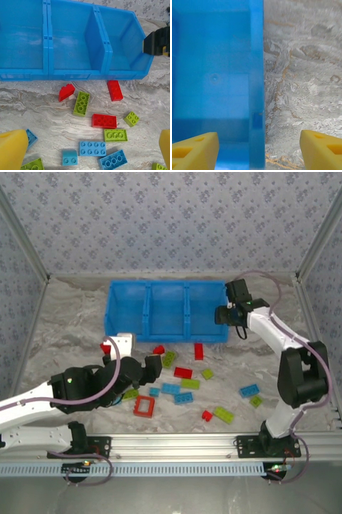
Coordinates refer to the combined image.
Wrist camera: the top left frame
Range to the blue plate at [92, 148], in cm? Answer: 32.4cm.
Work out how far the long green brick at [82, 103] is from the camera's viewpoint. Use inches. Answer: 14.9in.
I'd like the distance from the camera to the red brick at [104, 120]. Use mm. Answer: 365mm.
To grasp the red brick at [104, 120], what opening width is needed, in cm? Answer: 3.6cm.
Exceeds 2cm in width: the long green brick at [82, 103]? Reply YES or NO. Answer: YES.
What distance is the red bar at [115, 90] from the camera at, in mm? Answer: 423mm.
